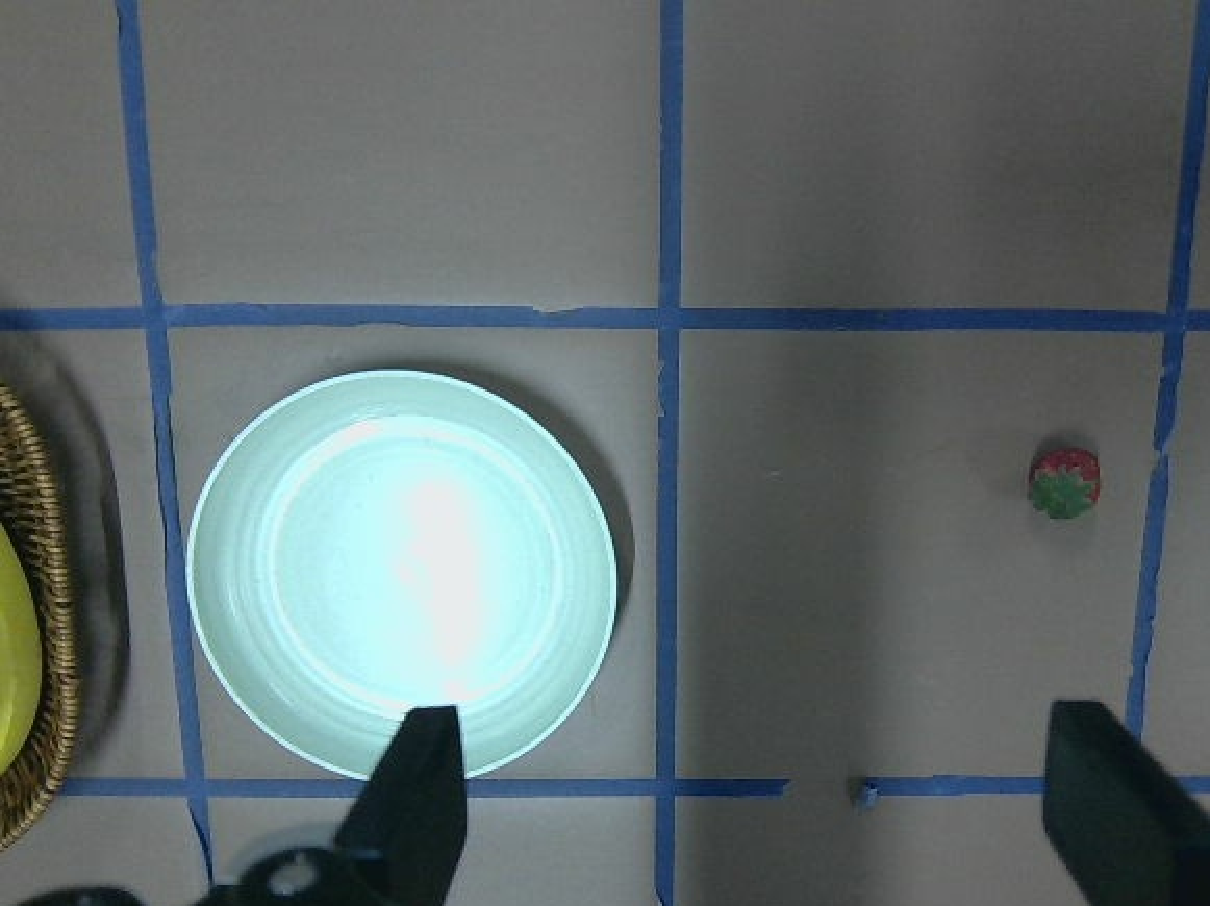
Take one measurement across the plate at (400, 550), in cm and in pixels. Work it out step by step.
Actual size ≈ 19.7 cm
Edge pixels: (188, 573), (615, 573)
Apparent size = 615 − 188 = 427 px
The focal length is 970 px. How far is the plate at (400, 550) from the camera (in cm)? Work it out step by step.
Distance = focal length × actual size / apparent size = 970 × 19.7 / 427 = 44.8 cm
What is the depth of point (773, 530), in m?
0.47
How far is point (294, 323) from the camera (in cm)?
45.0
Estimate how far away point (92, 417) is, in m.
0.46
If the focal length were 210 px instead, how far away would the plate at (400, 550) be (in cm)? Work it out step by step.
Distance = focal length × actual size / apparent size = 210 × 19.7 / 427 = 9.7 cm
